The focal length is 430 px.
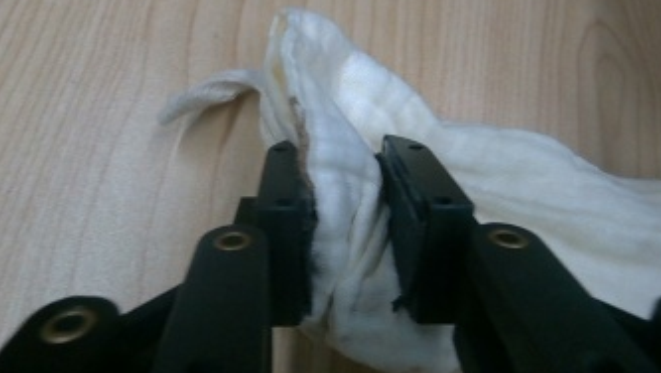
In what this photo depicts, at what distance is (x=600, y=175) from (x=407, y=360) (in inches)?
2.64

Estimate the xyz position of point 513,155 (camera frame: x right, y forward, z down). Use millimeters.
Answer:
(45, 107, -8)

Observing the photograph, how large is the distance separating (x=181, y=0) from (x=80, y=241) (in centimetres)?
7.8

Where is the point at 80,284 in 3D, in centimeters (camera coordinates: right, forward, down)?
(-5.9, 9.9, 2.3)

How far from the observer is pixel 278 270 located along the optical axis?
0.078 m

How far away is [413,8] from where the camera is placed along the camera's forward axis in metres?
0.140

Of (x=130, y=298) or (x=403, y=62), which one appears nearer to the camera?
(x=130, y=298)

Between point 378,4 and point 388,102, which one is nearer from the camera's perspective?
point 388,102

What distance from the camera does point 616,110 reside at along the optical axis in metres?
0.135

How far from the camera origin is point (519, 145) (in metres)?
0.108

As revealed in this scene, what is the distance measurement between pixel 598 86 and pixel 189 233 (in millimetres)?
130

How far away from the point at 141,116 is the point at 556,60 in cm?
12.7

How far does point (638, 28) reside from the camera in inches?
5.84

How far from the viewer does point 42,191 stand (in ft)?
0.344

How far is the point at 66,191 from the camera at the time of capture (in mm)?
106

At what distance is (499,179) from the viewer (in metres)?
0.107

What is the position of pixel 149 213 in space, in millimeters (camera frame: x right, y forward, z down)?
(-45, 106, 7)

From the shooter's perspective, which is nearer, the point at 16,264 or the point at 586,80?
the point at 16,264

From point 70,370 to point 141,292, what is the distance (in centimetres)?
5.2

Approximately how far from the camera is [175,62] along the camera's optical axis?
12.2 cm

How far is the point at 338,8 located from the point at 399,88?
0.042 metres
